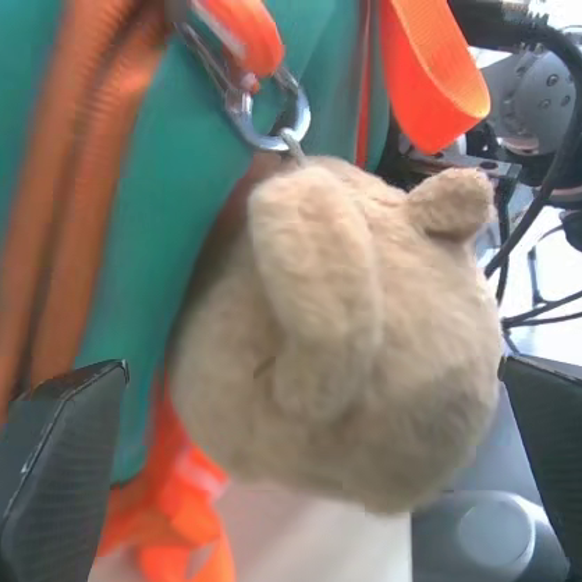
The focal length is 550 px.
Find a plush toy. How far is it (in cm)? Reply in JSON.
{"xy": [334, 344], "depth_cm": 9.2}
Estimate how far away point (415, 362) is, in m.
0.099
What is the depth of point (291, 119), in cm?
10.9
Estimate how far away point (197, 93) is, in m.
0.093
